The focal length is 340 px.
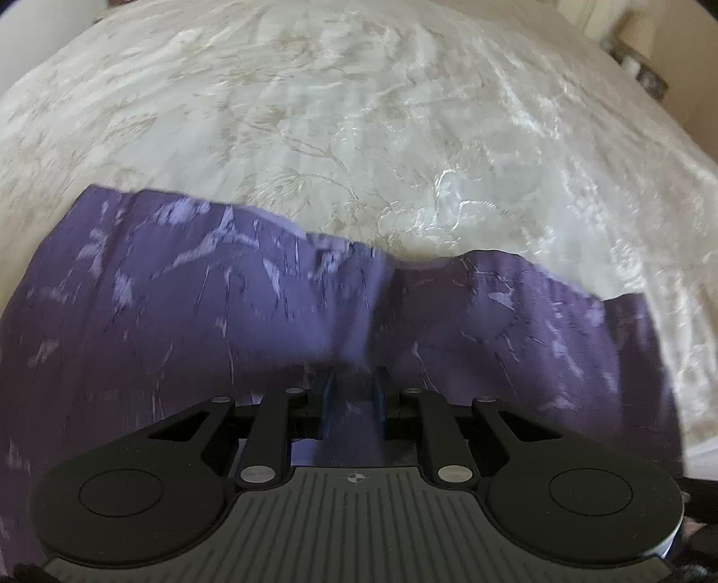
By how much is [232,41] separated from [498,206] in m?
0.411

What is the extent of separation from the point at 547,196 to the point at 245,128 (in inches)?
10.28

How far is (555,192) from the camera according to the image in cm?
24.9

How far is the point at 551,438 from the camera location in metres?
0.072

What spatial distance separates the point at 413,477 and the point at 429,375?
0.084 meters

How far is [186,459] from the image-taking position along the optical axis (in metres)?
0.061

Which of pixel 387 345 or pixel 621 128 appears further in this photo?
pixel 621 128

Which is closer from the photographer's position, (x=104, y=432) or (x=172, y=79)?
(x=104, y=432)

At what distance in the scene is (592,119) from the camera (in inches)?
13.44

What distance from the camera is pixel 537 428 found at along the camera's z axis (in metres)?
0.076

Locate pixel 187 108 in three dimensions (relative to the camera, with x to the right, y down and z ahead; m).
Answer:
(-0.165, -0.182, 0.248)

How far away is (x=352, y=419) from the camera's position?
0.130 m

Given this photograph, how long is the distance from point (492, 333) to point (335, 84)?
0.934 ft

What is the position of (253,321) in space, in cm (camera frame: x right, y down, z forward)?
(-4.9, 1.0, 14.8)

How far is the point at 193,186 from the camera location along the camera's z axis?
198mm

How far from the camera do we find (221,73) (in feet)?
0.933

